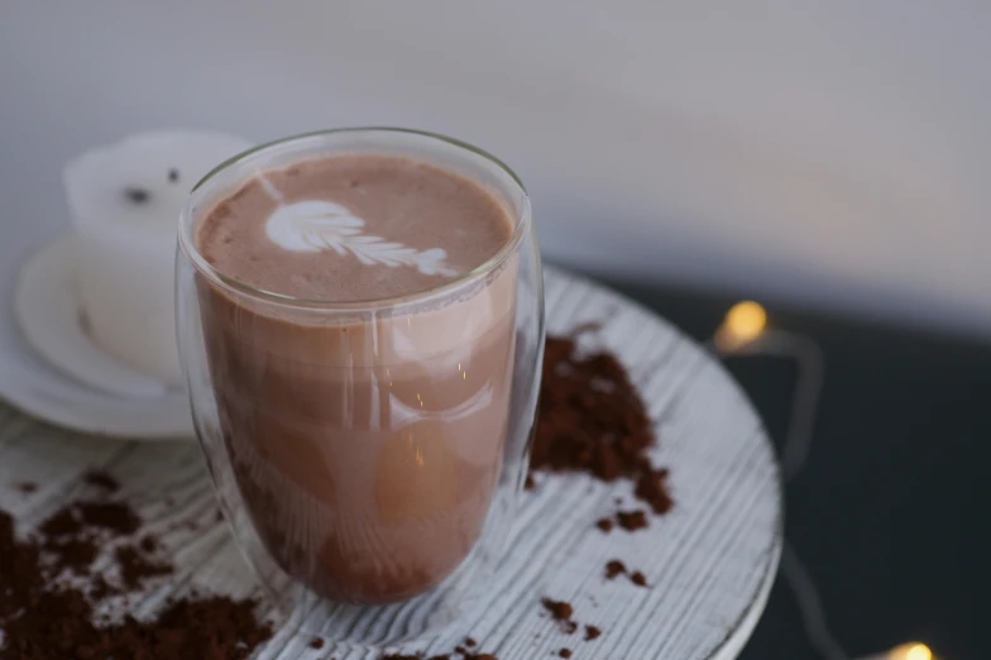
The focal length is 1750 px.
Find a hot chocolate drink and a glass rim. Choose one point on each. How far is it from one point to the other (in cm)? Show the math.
Hot chocolate drink: pixel (362, 367), depth ~ 38.4 cm
Glass rim: pixel (358, 304), depth ~ 37.5 cm
Gap in the image plane ~ 1.4 cm
Depth gap = 38.4 - 37.5 = 0.9 cm
Total distance = sqrt(gap in the image plane**2 + depth gap**2) = sqrt(1.4**2 + 0.9**2) = 1.7 cm
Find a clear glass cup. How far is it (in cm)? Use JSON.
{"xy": [365, 414], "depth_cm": 39.1}
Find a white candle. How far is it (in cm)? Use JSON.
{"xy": [137, 238], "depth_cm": 47.6}
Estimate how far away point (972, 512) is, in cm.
51.2
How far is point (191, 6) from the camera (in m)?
0.640
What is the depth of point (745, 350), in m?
0.569
